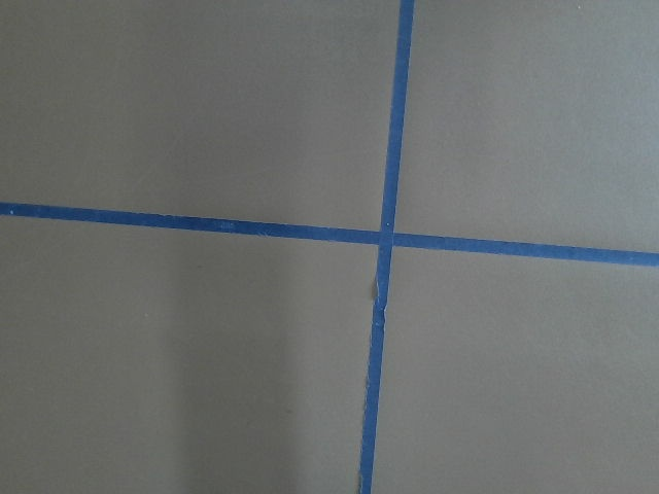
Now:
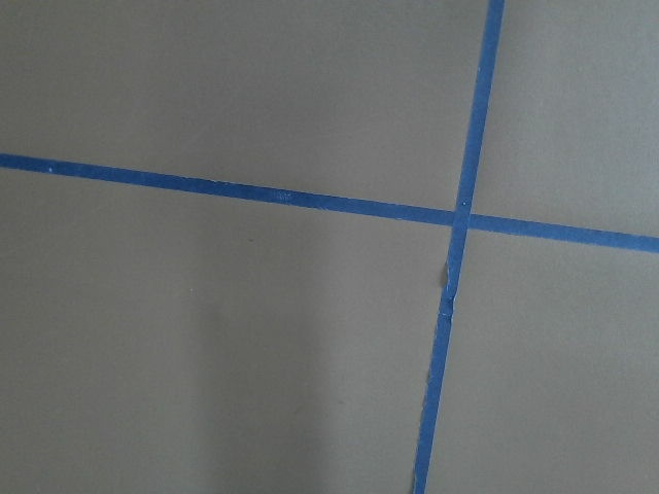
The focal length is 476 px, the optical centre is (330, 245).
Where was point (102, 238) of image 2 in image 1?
[61, 272]
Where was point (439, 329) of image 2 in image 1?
[373, 338]
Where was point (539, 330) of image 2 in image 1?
[461, 334]
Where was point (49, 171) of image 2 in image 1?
[11, 213]
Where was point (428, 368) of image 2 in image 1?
[366, 375]
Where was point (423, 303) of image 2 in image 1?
[358, 315]
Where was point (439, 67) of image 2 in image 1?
[357, 106]
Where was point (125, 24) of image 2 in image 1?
[77, 79]
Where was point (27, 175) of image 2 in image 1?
out of view
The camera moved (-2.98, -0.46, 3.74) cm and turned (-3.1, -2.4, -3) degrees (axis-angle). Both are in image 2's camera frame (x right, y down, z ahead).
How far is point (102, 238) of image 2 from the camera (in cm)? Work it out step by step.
Same point in image 1: (61, 272)
Lens distortion: small
Without the rotation = (61, 272) rotated by (3.1, 2.4, 3) degrees = (87, 233)
Parallax in x = 87 - 102 = -15 px
Pixels from centre = 87 - 330 = -243 px
Depth = (focal length · move right - pixels from centre · move ahead) / parallax = (476 · (-2.98) - (-243) · 3.74) / (-15) = (-1418.48 - (-908.82)) / (-15) = -509.66 / (-15) = 34.0 cm
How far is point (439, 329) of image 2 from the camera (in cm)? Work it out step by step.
Same point in image 1: (373, 338)
Lens distortion: small
Without the rotation = (373, 338) rotated by (3.1, 2.4, 3) degrees = (388, 315)
Parallax in x = 388 - 439 = -51 px
Pixels from centre = 388 - 330 = 58 px
Depth = (focal length · move right - pixels from centre · move ahead) / parallax = (476 · (-2.98) - 58 · 3.74) / (-51) = (-1418.48 - 216.92) / (-51) = -1635.4 / (-51) = 32.1 cm
